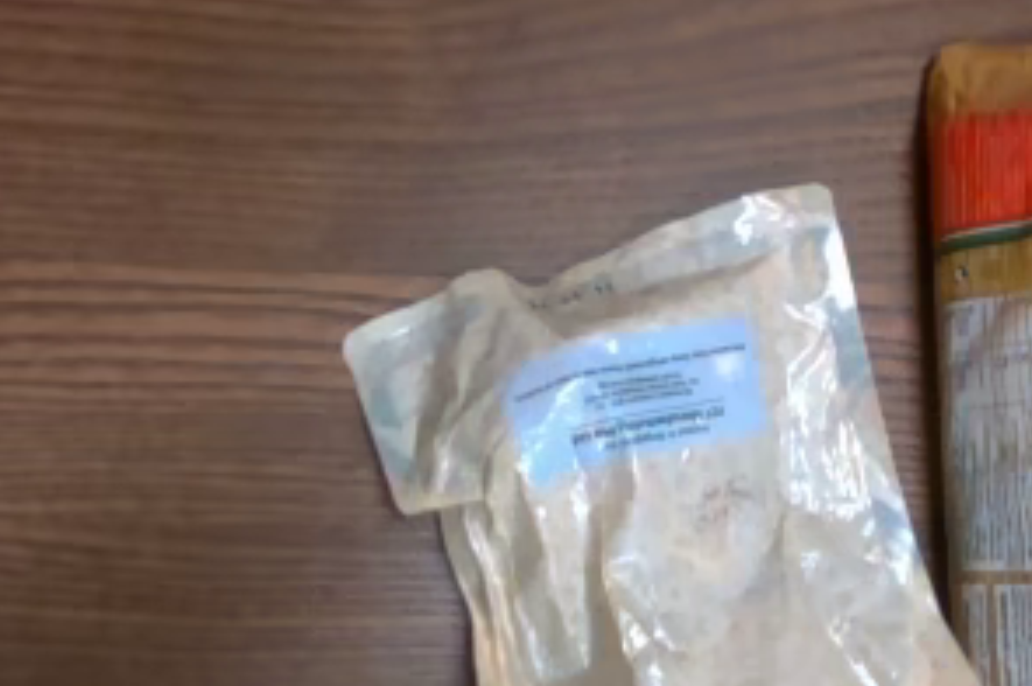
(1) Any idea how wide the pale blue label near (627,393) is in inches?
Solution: 1.3
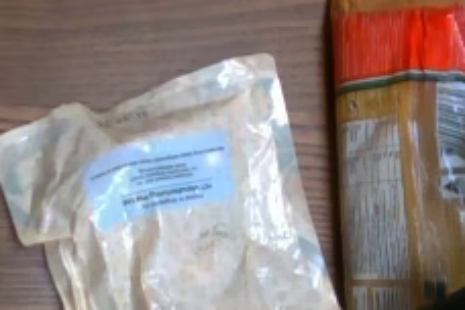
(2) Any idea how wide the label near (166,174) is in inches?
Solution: 1.3
